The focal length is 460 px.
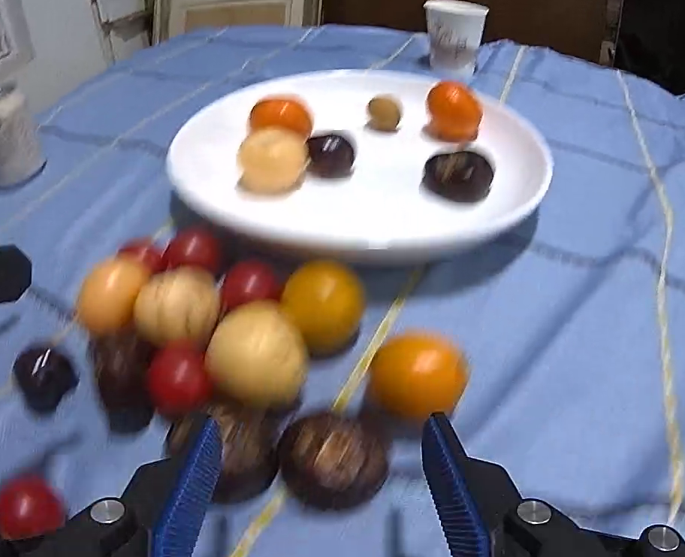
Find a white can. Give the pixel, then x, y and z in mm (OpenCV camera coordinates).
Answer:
(6, 135), at (-295, -133, 317)

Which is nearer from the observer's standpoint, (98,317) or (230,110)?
(98,317)

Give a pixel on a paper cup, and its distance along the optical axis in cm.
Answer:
(454,34), 46.1 cm

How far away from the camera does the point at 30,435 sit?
0.569ft

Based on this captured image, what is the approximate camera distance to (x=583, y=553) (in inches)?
2.41

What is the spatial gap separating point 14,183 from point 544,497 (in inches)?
18.30

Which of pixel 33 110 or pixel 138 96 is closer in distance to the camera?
pixel 138 96

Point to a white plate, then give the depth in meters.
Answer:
(509, 214), 0.228 meters

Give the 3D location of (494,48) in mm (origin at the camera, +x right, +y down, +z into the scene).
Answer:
(220, -332, 582)

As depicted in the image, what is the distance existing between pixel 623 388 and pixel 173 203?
0.298m

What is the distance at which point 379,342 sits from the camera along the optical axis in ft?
0.709

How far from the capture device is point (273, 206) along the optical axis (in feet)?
0.933

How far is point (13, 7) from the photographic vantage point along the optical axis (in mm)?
969

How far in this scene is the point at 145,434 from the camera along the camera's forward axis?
179 mm

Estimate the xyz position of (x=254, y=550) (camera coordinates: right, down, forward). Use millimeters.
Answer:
(-31, 98, 144)

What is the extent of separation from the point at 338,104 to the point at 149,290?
0.860 ft

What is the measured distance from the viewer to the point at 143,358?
0.177m

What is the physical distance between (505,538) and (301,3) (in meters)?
1.475

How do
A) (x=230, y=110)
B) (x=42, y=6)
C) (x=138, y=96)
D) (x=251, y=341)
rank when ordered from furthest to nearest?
(x=42, y=6)
(x=138, y=96)
(x=230, y=110)
(x=251, y=341)

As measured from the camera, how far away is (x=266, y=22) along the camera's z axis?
4.247ft
